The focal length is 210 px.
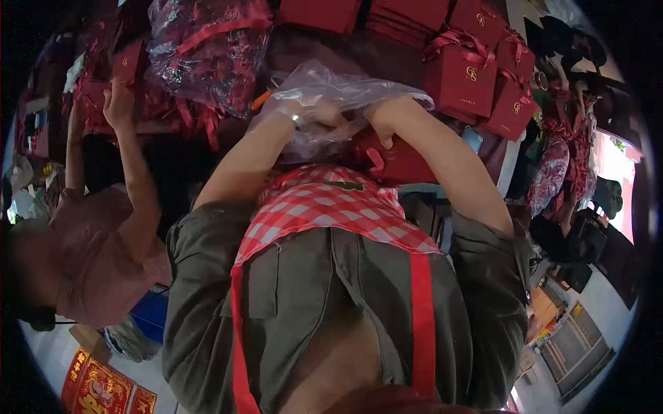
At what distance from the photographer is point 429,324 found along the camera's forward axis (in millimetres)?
136

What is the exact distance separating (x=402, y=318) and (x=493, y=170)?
0.608 meters

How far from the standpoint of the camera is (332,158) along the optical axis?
0.431 m

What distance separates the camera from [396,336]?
134 millimetres

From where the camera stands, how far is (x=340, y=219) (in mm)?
174

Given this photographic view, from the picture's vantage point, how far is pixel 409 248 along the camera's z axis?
0.171 meters

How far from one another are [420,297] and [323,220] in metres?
0.103

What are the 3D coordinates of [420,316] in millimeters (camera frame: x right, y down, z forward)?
(76, 84, 141)

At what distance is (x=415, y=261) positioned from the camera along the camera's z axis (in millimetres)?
167

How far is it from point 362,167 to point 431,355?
384 mm

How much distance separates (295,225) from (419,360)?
0.147 meters

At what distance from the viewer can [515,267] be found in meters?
0.146

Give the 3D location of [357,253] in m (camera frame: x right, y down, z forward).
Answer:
(0.028, 0.037, 0.180)

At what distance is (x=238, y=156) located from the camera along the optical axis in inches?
10.17

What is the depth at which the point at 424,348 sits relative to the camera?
12.5cm

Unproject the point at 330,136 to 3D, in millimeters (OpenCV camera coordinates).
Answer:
(9, -127, 345)
